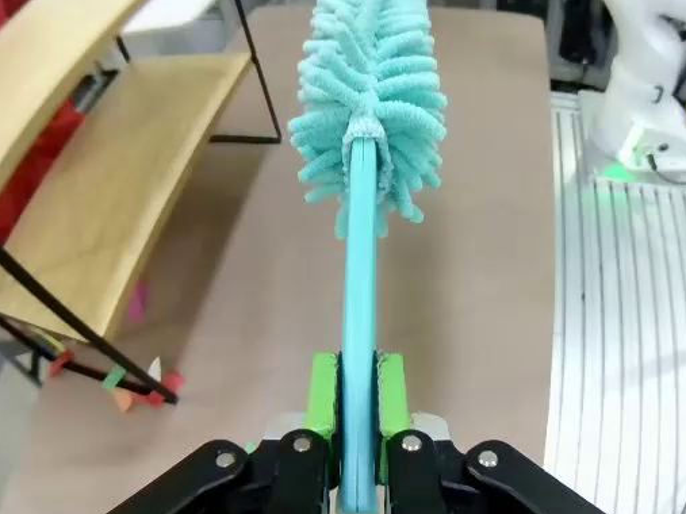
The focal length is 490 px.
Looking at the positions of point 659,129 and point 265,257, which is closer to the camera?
point 265,257

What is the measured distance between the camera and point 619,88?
69.1 cm

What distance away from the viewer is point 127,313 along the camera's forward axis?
1.924 ft

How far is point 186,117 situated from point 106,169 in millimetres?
108

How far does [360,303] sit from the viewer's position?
15.2 centimetres

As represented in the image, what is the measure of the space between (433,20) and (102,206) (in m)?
0.69

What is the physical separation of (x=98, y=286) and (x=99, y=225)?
7.3 centimetres

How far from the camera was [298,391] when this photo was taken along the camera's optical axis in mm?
504

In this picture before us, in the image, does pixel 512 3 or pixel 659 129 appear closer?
pixel 659 129

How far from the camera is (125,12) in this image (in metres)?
0.34

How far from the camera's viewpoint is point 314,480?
0.317ft

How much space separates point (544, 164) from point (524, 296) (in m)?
0.21

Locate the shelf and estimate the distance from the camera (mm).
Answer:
(87, 169), 502 mm

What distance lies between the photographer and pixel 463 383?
484 millimetres

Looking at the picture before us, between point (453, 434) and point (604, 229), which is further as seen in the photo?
point (604, 229)

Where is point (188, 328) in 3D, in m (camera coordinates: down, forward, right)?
(0.085, 0.562, -0.183)

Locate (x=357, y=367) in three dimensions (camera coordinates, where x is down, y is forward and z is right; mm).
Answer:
(33, 143, 4)

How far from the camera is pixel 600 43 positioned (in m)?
1.76
